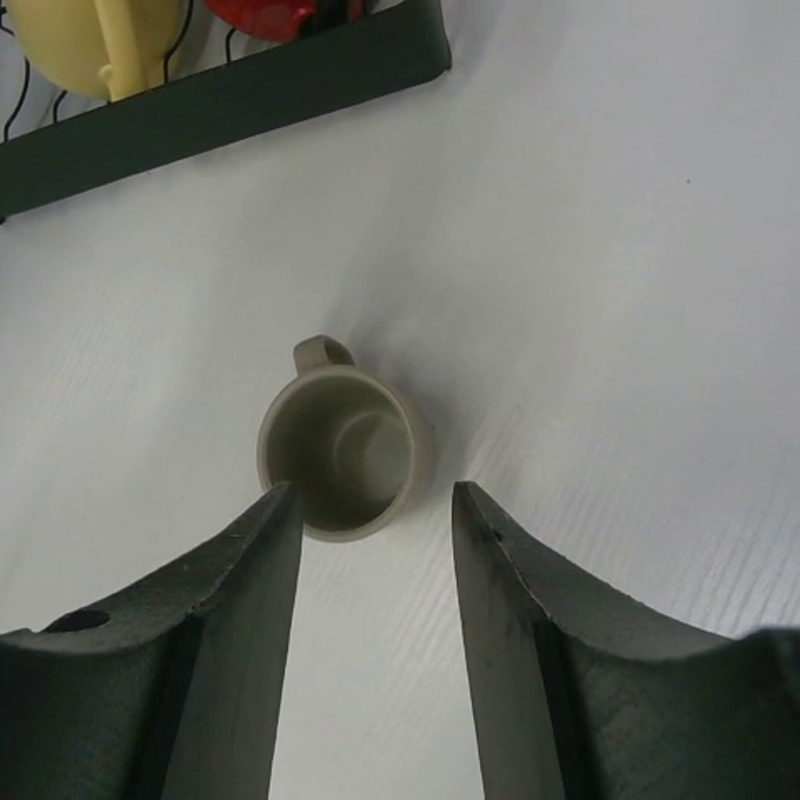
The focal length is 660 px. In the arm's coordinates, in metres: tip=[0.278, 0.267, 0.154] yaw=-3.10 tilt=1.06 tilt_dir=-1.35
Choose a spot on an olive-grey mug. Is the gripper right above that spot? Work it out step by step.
Olive-grey mug: pixel (339, 450)
Where the gripper would land: (479, 501)
Error right in the image ≈ -0.060 m
Error up in the image ≈ 0.023 m
Image right, in the arm's axes = (cos(yaw), sin(yaw)) = (cos(-3.10), sin(-3.10)) = (-0.999, -0.042)
Image up, in the arm's axes = (-sin(yaw), cos(yaw)) = (0.042, -0.999)
Move = error right × image right + error up × image up = -0.060 × (-0.999, -0.042) + 0.023 × (0.042, -0.999) = (0.061, -0.020) m
Goal = tip + move = (0.278, 0.267) + (0.061, -0.020) = (0.339, 0.247) m
Distance to move = √(0.061² + (-0.020)²) = 0.064 m
Lined up (within 0.02 m)? 0.064 ≥ 0.02, so no
